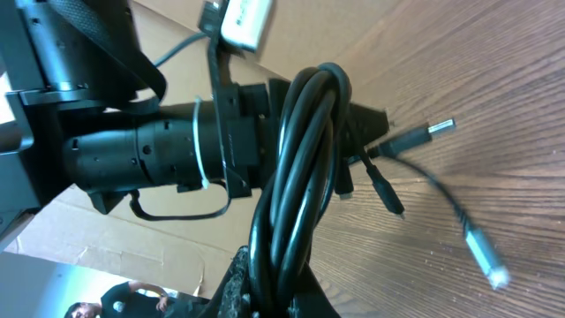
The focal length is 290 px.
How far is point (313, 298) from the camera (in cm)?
6.2
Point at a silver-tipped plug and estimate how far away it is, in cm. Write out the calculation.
Pixel: (487, 259)
Edges: (478, 264), (496, 253)
Apparent span = sqrt((496 - 478)^2 + (264 - 253)^2) = 21 px
Real span: about 1.7 cm
Depth = focal length * real span / apparent span = 290 * 1.7 / 21 = 23.5 cm
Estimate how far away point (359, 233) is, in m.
0.42
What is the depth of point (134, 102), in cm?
18.4
